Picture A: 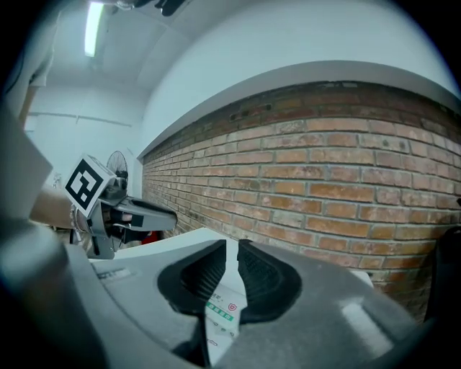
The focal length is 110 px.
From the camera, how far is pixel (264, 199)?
Looking through the camera, pixel (264, 199) is about 42.6 centimeters away.
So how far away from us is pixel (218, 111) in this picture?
The image puts pixel (218, 111) at a depth of 59.6 centimeters.
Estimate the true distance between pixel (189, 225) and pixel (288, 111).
Pixel (288, 111) lies at a distance from pixel (189, 225) of about 90.2 centimeters.
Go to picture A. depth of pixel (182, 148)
From the look of it, pixel (182, 148) is 84.0 centimeters from the camera.
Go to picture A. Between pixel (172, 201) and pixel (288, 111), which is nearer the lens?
Comparing pixel (288, 111) with pixel (172, 201), the nearer to the camera is pixel (288, 111).
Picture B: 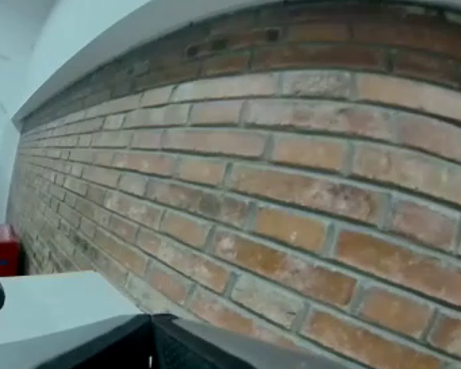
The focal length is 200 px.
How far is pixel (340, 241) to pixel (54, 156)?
As the crow flies, pixel (340, 241) to pixel (54, 156) is 115.2 centimeters.
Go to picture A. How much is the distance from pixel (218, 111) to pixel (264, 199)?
The segment joining pixel (218, 111) and pixel (264, 199) has a length of 57.8 centimeters.
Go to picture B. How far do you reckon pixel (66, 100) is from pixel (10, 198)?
The straight-line distance between pixel (66, 100) and pixel (10, 198) is 158.9 centimeters.
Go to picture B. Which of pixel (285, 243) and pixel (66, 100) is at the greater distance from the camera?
Between pixel (66, 100) and pixel (285, 243), the one that lies farther from the camera is pixel (66, 100).
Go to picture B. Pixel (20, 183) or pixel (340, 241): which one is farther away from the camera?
Comparing how far pixel (20, 183) and pixel (340, 241) are from the camera, the farther is pixel (20, 183).
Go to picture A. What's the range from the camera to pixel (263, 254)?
The camera sees pixel (263, 254) at a depth of 7.4 centimeters.
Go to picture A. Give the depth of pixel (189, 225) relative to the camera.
Relative to the camera, pixel (189, 225) sits at a depth of 74.9 centimeters.
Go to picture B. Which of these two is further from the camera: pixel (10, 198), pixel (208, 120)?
Between pixel (10, 198) and pixel (208, 120), the object deeper in the scene is pixel (10, 198).
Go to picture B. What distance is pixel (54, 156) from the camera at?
From where the picture was taken, pixel (54, 156) is about 77.0 centimeters away.
